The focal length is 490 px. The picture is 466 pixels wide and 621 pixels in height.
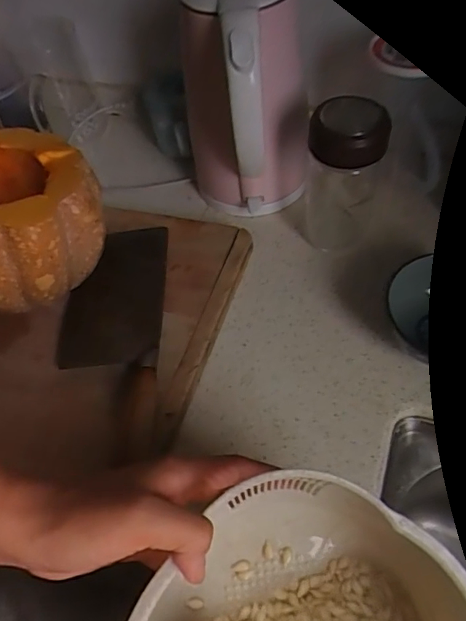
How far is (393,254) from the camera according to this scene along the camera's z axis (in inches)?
20.91

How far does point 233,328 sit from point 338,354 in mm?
117

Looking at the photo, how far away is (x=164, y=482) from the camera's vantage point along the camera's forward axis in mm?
278

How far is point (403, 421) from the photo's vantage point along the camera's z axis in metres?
0.473

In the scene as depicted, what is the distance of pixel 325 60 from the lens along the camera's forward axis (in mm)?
586

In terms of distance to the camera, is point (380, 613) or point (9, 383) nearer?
point (380, 613)

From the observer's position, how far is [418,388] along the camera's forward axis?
18.81 inches

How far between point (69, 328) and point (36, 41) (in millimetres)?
523

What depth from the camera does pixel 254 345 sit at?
0.516 m

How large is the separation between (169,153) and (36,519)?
22.34 inches

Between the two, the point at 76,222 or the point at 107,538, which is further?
the point at 76,222

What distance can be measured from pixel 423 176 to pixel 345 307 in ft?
0.660

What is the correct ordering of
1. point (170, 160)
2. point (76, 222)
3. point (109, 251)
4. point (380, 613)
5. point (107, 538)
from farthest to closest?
point (170, 160) → point (109, 251) → point (76, 222) → point (380, 613) → point (107, 538)

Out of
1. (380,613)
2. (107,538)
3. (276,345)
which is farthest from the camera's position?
(276,345)

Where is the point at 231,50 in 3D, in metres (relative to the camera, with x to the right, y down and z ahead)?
(-0.001, -0.231, 0.431)

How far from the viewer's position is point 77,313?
21.41 inches

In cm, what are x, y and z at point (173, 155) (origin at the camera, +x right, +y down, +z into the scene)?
(-8.6, -22.3, 70.1)

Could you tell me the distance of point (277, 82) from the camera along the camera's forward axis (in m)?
0.542

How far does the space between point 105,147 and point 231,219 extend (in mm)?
264

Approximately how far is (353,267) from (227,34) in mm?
270

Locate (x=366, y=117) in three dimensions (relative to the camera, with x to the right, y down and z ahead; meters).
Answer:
(0.128, -0.186, 0.466)

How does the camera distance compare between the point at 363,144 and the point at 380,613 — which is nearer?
the point at 380,613

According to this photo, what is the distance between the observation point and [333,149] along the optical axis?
47.4 centimetres
